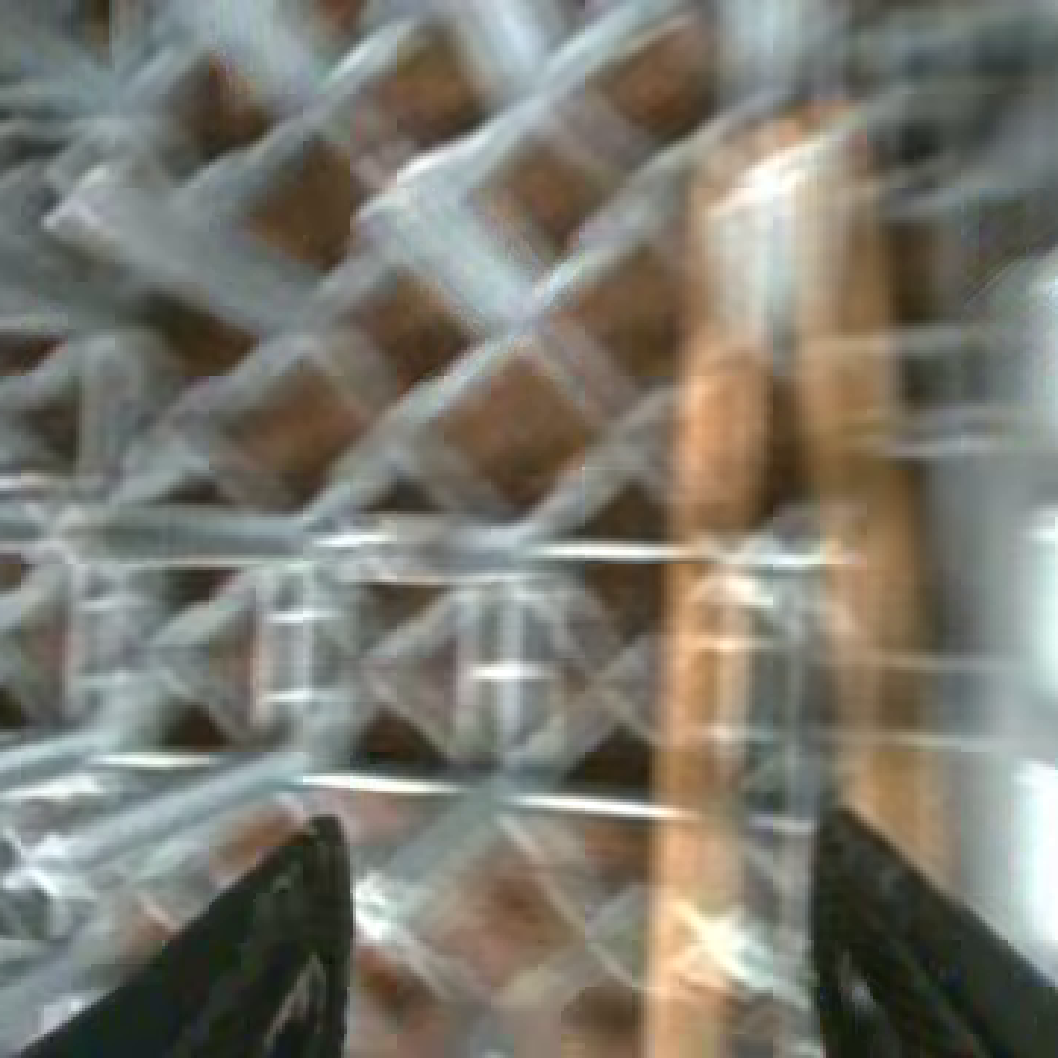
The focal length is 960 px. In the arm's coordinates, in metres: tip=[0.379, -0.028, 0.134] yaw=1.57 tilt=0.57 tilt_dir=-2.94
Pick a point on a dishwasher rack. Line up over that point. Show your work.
Dishwasher rack: pixel (86, 589)
Spot straight below the gripper: (649, 735)
Error right in the image ≈ -0.140 m
Error up in the image ≈ 0.032 m
Image right, in the arm's axes = (cos(yaw), sin(yaw)) = (cos(1.57), sin(1.57)) = (0.001, 1.000)
Image up, in the arm's axes = (-sin(yaw), cos(yaw)) = (-1.000, 0.001)
Move = error right · image right + error up · image up = -0.140 · (0.001, 1.000) + 0.032 · (-1.000, 0.001) = (-0.032, -0.140) m
Goal = tip + move = (0.379, -0.028) + (-0.032, -0.140) = (0.347, -0.168) m
Distance to move = √((-0.032)² + (-0.140)²) = 0.144 m
Lined up to begin with (within 0.02 m)? 0.144 ≥ 0.02, so no
